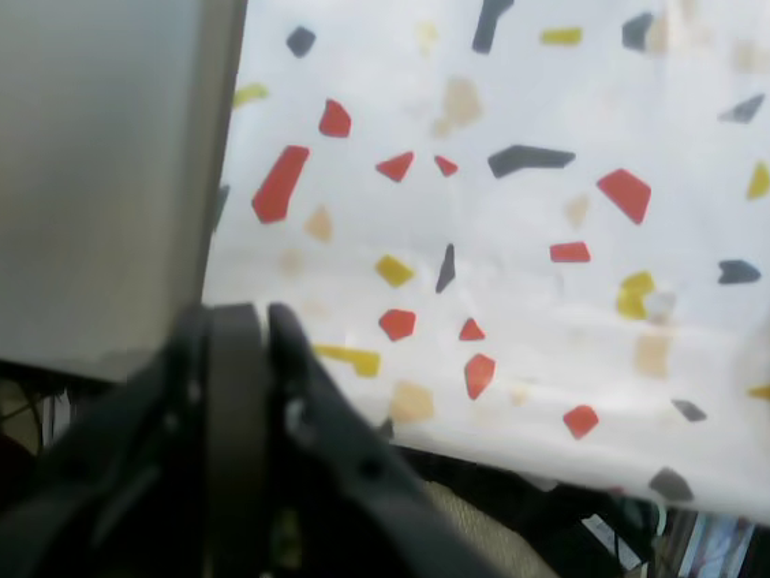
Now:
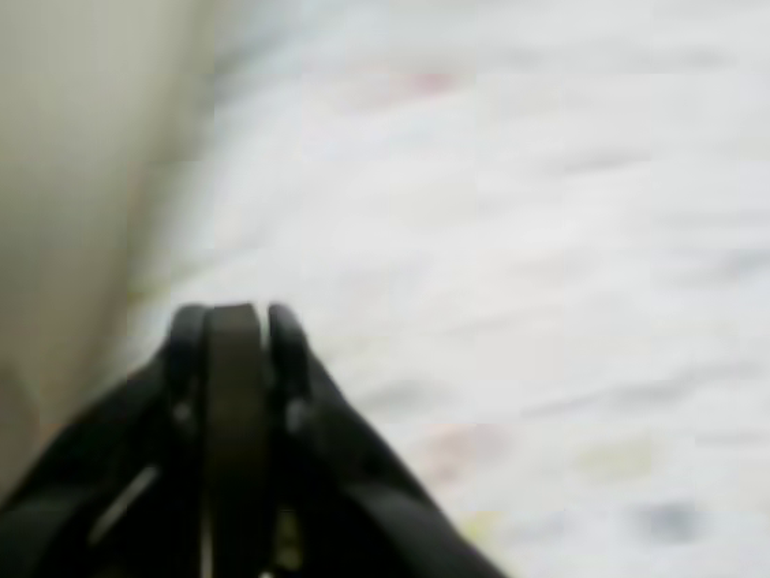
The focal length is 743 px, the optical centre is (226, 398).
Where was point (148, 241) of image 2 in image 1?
[238, 55]
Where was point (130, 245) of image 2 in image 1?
[222, 66]
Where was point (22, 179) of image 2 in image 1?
[106, 34]
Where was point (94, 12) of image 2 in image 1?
out of view
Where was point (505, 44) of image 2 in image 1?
out of view
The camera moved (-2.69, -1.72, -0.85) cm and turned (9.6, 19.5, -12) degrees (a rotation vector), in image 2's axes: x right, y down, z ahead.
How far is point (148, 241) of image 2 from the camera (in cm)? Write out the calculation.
In image 1: (238, 55)
Lens distortion: small
Without the rotation = (238, 55) rotated by (-9.6, -19.5, 12) degrees = (44, 170)
Shift in x = 44 − 148 = -104 px
Pixels from centre = 44 − 226 = -182 px
Depth = (focal length × move right − pixels from centre × move ahead) ÷ shift = (743 × (-2.69) − (-182) × (-0.85)) ÷ (-104) = (-1998.67 − 154.7) ÷ (-104) = -2153.37 ÷ (-104) = 20.7 cm
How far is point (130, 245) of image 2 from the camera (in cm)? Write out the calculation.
In image 1: (222, 66)
Lens distortion: small
Without the rotation = (222, 66) rotated by (-9.6, -19.5, 12) degrees = (26, 175)
Shift in x = 26 − 130 = -104 px
Pixels from centre = 26 − 226 = -200 px
Depth = (focal length × move right − pixels from centre × move ahead) ÷ shift = (743 × (-2.69) − (-200) × (-0.85)) ÷ (-104) = (-1998.67 − 170) ÷ (-104) = -2168.67 ÷ (-104) = 20.9 cm
